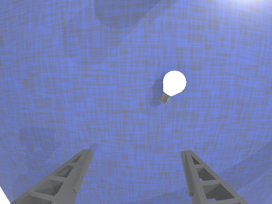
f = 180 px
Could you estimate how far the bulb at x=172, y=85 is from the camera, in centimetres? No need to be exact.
22 cm

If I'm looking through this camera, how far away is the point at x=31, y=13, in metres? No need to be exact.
0.23 m

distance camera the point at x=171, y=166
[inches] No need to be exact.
12 in

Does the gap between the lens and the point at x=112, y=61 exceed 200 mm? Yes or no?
Yes

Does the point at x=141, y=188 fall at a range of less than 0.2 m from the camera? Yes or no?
No

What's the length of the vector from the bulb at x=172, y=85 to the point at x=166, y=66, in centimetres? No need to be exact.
4 cm

